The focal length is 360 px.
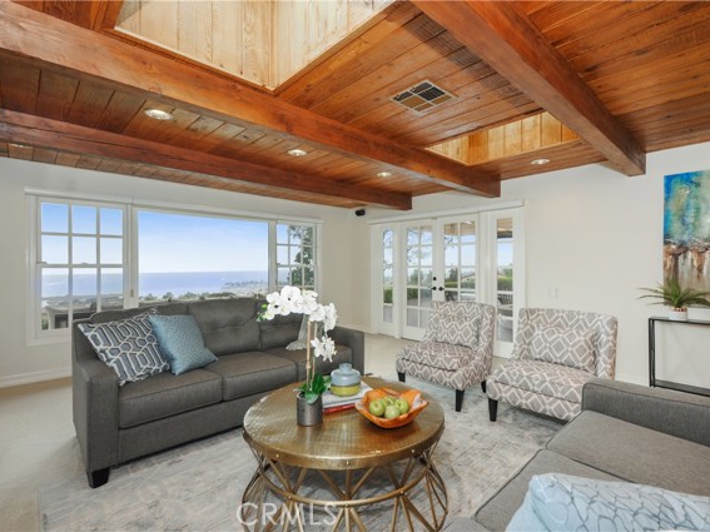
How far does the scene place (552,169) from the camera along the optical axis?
4182 mm

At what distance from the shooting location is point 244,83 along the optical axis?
227 cm

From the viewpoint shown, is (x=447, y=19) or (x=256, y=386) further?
(x=256, y=386)

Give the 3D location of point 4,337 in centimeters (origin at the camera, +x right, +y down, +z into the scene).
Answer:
(-359, 73, 384)

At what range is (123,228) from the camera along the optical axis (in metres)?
4.53

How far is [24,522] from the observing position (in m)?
1.81

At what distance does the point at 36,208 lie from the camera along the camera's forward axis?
4.01m

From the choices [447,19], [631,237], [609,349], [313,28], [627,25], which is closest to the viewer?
[447,19]

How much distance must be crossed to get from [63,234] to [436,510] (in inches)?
184

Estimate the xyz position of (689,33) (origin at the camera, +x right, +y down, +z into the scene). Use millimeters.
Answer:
(1641, -1141, 1715)

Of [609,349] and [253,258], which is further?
[253,258]

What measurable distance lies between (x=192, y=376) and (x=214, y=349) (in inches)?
22.4

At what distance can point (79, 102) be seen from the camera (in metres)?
2.45

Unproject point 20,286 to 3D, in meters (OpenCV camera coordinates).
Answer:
(-3.51, 0.21, 3.93)

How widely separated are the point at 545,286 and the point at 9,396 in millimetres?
5749

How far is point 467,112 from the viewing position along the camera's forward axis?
2561mm

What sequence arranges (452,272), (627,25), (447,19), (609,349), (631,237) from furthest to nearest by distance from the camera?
1. (452,272)
2. (631,237)
3. (609,349)
4. (627,25)
5. (447,19)

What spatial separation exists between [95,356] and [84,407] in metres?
0.46

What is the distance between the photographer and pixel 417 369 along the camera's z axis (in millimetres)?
3304

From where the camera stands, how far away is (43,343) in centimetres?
404

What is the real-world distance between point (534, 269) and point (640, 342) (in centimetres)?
130

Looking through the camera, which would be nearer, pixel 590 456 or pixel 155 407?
pixel 590 456

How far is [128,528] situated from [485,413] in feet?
8.04
